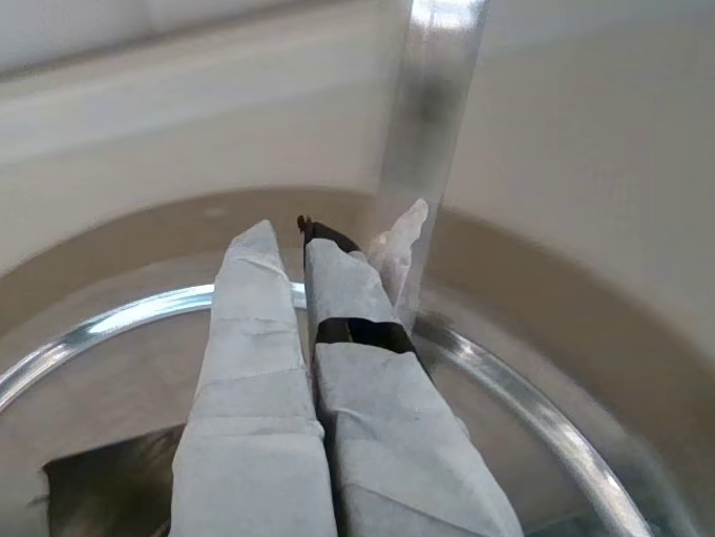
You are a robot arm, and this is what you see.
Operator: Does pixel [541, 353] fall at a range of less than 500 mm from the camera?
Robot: yes
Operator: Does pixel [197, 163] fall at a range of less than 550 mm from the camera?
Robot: yes
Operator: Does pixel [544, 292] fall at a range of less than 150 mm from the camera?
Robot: no
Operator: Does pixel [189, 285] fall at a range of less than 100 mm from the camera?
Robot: no
